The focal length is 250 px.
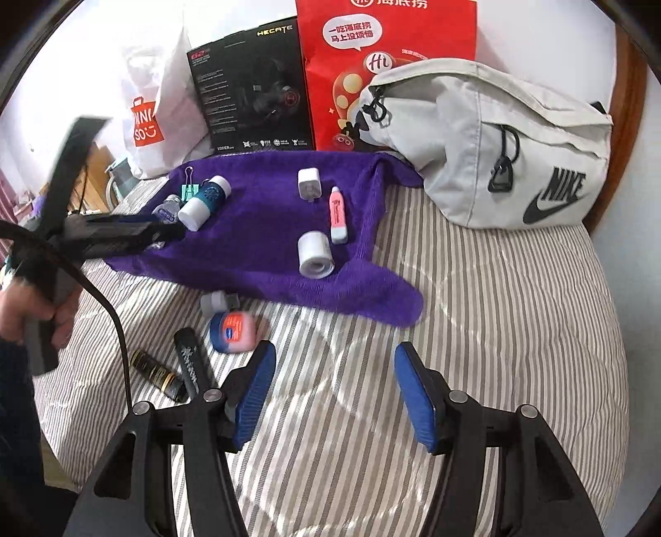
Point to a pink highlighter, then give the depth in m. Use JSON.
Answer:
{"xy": [338, 215], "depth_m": 0.256}

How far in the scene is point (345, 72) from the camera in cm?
24.8

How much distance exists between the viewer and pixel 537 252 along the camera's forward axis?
0.229 metres

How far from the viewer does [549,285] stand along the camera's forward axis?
20.2 centimetres

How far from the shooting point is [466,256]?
23.5 centimetres

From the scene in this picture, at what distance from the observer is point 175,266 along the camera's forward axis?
0.691ft

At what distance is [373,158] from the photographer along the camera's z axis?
281 millimetres

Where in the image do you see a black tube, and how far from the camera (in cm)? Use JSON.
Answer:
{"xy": [192, 368], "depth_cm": 17.3}

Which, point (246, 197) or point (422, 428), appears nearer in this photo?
point (422, 428)

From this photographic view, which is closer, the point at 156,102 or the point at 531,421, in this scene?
the point at 531,421

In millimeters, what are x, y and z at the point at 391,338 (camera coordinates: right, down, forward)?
(43, 45, 191)

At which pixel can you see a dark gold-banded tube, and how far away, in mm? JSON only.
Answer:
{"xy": [159, 376], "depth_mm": 171}

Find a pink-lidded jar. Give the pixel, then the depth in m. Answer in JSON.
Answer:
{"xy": [235, 333], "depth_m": 0.185}

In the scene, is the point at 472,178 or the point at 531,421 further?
the point at 472,178

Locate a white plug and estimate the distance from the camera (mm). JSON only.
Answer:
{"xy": [307, 184], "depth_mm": 278}

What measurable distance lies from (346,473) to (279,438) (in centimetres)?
5.3

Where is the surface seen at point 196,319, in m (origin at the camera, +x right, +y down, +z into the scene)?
(-0.133, 0.037, 0.215)

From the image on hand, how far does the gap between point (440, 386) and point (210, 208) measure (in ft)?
0.998

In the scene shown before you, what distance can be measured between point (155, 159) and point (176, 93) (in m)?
0.144

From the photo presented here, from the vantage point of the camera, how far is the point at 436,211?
10.88 inches

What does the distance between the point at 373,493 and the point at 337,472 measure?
29mm

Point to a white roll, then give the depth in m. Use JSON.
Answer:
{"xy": [315, 254], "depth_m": 0.205}

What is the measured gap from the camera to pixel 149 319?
0.220m
